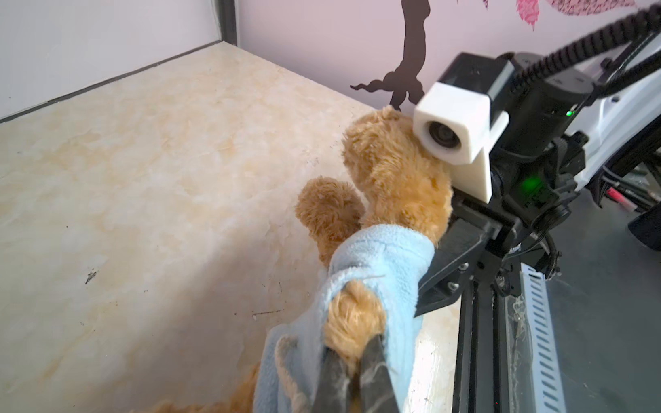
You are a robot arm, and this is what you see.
From the viewpoint of this photo, the spot at (384, 42) is 63.1 centimetres away.
The camera is separated from the spot at (472, 123) by 11.5 centimetres.
In this image, the depth of the spot at (594, 23) is roughly 45.5 centimetres.
Along the camera's viewing axis, the spot at (149, 319) is 29.9 centimetres out.
Taking depth into account, the spot at (624, 388) and the spot at (594, 23) are 56.4 centimetres apart.
The distance between the lens and the spot at (650, 118) is 25.8 centimetres.
The estimated depth of the spot at (624, 388) from the camera is 32.7 centimetres.
The direct distance between the spot at (237, 178) and the spot at (384, 42) works out to 46.6 centimetres.
